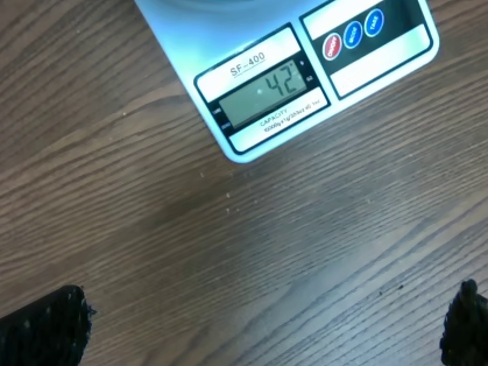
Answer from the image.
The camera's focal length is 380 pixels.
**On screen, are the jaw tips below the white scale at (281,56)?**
yes

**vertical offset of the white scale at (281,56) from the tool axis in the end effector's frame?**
36 mm up

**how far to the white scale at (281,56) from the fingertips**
170 mm

